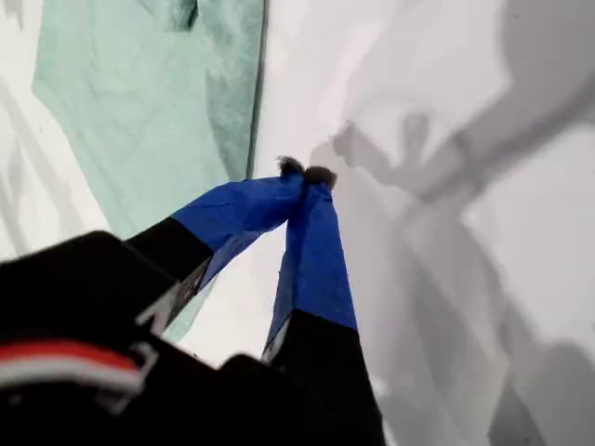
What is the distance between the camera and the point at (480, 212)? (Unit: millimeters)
180 mm
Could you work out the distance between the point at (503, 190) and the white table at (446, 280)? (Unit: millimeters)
44 mm
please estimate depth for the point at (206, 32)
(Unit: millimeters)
276 mm
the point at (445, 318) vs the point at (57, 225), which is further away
the point at (57, 225)
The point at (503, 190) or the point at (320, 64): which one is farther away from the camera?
the point at (320, 64)
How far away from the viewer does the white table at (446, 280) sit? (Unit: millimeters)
194 mm
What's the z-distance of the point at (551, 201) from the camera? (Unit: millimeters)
162 mm
